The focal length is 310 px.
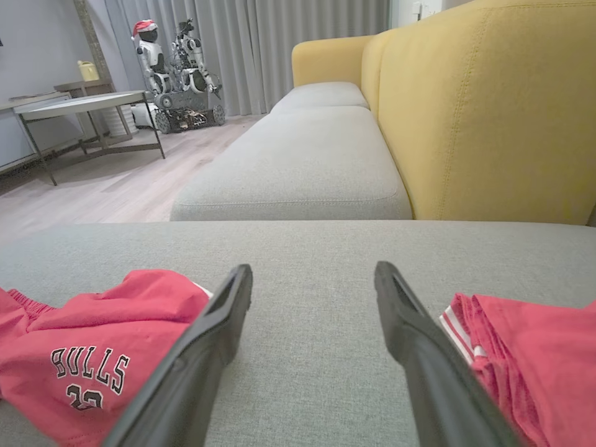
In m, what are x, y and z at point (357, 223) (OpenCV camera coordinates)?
(0.095, 0.001, 0.482)

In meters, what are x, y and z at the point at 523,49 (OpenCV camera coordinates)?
(0.328, -0.254, 0.440)

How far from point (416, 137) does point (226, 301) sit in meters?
0.691

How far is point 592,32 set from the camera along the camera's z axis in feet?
1.369

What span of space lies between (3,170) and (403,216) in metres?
2.585

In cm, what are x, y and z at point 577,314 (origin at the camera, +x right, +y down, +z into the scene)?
(21.1, 6.8, 21.3)

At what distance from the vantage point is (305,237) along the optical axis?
0.438m

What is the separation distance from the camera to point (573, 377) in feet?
0.575

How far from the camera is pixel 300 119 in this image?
125.7cm

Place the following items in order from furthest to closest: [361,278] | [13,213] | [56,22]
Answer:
1. [56,22]
2. [13,213]
3. [361,278]

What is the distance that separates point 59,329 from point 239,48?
385.7 centimetres

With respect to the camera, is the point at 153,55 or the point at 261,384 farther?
the point at 153,55

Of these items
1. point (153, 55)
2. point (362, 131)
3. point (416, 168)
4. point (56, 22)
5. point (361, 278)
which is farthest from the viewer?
point (153, 55)

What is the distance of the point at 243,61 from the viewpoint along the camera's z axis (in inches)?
140.47

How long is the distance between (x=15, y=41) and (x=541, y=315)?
3625 millimetres

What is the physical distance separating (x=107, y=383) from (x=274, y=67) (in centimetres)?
383.4

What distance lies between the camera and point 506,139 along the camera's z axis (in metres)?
0.492

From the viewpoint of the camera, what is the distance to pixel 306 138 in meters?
0.975

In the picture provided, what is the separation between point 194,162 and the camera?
2.220 meters

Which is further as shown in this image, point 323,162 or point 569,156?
point 323,162

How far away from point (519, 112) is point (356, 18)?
3406 mm

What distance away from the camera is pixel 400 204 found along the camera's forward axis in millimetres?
662

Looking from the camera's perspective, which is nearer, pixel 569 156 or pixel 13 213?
pixel 569 156
